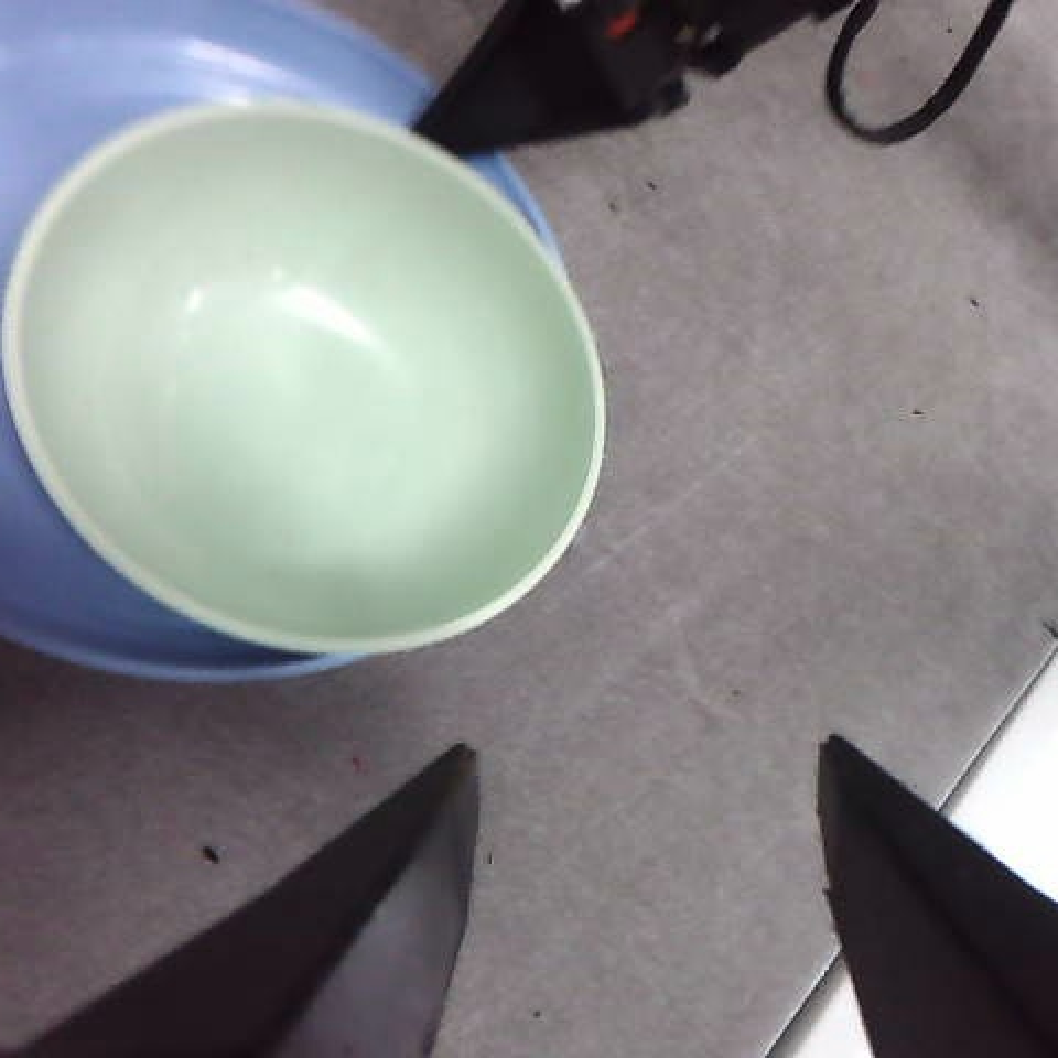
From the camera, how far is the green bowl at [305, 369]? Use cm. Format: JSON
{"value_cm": 28.8}
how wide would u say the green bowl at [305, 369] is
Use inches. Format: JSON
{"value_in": 5.7}
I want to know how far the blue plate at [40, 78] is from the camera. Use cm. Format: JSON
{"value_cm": 26.9}
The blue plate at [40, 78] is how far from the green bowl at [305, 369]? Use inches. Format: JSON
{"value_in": 4.0}
